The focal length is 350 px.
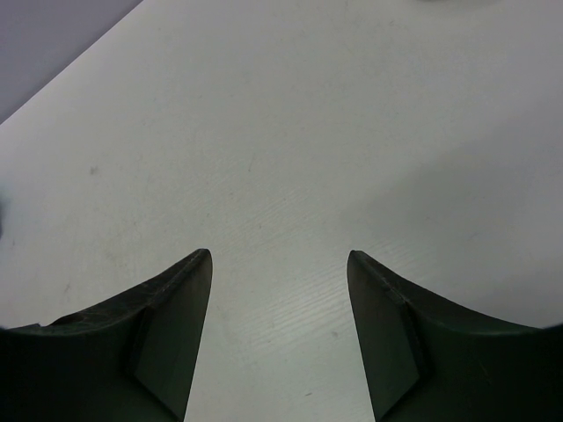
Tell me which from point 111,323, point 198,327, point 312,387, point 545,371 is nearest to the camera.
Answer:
point 545,371

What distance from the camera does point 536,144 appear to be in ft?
0.907

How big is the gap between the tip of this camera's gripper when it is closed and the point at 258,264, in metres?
0.209

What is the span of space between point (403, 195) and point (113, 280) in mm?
360

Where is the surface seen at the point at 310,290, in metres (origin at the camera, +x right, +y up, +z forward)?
(0.028, -0.076, 0.324)

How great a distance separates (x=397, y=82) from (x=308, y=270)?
0.206 meters

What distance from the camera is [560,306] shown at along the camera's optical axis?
0.243m

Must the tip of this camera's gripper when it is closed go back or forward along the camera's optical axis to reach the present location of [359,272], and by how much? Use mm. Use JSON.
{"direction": "back", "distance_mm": 20}

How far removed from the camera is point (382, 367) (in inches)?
3.99

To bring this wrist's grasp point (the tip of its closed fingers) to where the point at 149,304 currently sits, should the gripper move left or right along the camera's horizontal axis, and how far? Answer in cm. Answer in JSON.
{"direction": "left", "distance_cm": 2.9}

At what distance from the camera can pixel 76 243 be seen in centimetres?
48.5

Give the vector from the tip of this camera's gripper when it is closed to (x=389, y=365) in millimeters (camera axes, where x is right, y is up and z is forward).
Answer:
(33, -24, -55)

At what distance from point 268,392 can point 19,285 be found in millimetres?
434

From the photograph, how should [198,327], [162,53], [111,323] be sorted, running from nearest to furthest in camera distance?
[111,323]
[198,327]
[162,53]

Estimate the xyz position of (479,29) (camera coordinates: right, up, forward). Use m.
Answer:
(0.188, 0.169, 0.321)

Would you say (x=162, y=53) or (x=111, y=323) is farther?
(x=162, y=53)

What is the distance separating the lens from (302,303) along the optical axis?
12.77 inches

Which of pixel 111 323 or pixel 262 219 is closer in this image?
pixel 111 323

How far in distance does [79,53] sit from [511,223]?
2.356 feet

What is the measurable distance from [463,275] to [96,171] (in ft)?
1.609

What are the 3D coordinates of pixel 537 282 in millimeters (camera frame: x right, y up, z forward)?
(190, -54, 252)

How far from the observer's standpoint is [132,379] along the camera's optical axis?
0.072m

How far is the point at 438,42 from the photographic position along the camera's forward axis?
1.100ft

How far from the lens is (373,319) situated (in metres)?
0.110

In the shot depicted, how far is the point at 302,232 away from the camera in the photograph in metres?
0.343

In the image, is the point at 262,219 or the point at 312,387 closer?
the point at 312,387

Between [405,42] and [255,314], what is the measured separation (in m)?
0.313
